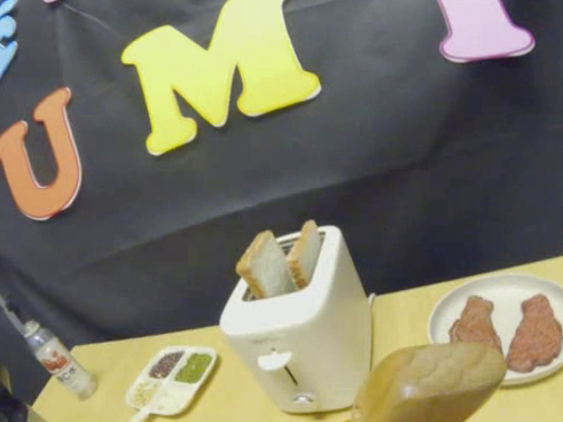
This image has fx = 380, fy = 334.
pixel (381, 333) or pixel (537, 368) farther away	pixel (381, 333)
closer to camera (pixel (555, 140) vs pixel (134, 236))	pixel (555, 140)
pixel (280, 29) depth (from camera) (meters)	0.615
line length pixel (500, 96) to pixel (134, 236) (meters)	0.797
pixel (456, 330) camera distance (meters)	0.400
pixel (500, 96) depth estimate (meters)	0.551
